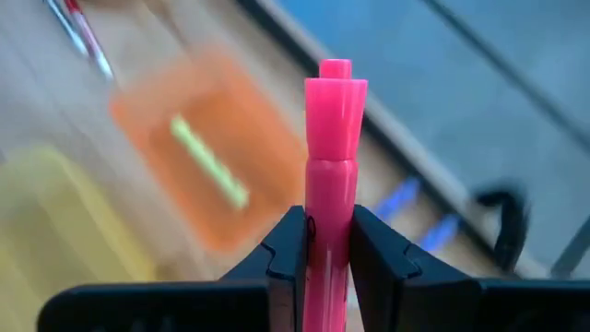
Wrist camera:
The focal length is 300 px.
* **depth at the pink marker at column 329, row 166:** 9.0 cm
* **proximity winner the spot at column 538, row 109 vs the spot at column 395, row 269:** the spot at column 395, row 269
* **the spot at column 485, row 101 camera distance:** 106.5 cm
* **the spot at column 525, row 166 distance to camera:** 100.7 cm
